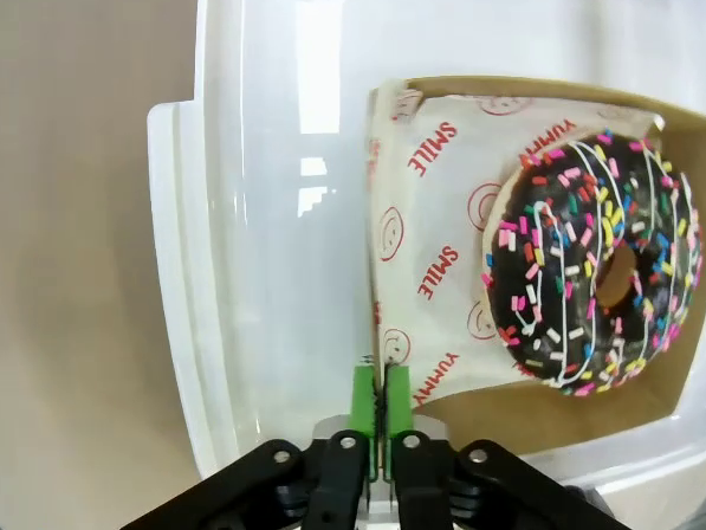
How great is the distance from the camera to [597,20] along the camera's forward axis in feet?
0.433

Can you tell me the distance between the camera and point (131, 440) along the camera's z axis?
0.605 ft

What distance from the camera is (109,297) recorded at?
0.163 meters

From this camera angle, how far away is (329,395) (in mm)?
168

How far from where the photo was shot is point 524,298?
0.126 m

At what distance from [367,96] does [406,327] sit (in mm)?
84

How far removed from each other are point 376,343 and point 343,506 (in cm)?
6.7

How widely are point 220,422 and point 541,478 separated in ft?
0.373

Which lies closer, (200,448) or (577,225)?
(577,225)

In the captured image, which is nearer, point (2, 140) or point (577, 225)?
point (577, 225)

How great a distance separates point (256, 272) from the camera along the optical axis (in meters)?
0.152

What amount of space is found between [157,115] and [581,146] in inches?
5.22

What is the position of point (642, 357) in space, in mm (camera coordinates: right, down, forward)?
(106, 33, 129)

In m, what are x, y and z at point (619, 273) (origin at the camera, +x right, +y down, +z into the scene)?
(0.094, 0.003, 0.132)

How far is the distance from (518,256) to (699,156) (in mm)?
92

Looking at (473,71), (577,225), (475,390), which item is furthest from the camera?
(475,390)

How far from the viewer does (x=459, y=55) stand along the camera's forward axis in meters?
0.136

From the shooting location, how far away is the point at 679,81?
138 mm

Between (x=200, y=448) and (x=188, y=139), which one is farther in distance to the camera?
(x=200, y=448)

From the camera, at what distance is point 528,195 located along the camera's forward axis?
122 millimetres

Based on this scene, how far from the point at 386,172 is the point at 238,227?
0.054 meters

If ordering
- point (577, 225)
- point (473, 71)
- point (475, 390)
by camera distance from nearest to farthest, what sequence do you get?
point (577, 225) → point (473, 71) → point (475, 390)

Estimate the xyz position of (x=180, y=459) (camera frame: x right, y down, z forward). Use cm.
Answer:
(-8.7, 9.7, 18.8)
